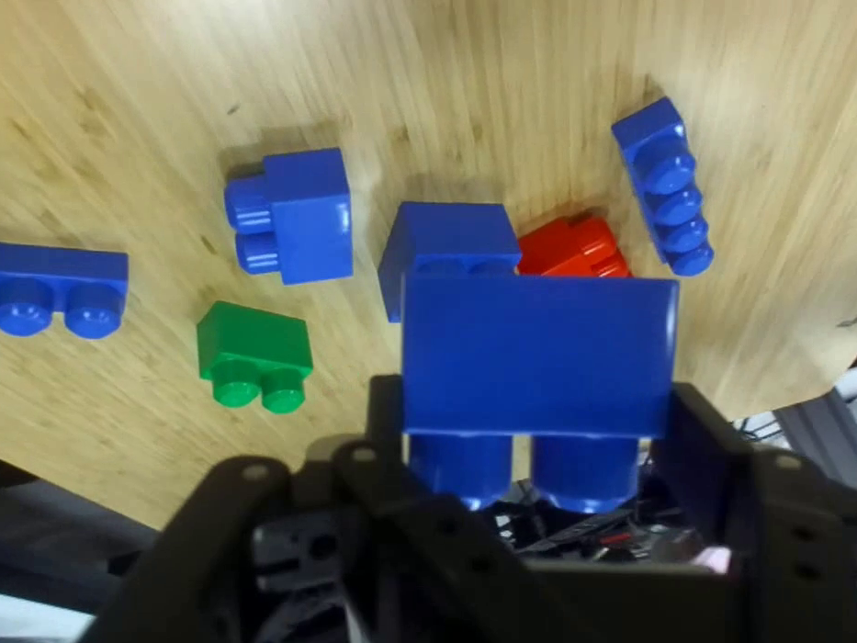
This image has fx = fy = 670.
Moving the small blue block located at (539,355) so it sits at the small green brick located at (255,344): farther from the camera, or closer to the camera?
farther
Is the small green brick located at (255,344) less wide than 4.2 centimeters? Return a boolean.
false
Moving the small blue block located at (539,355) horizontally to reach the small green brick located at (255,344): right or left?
left
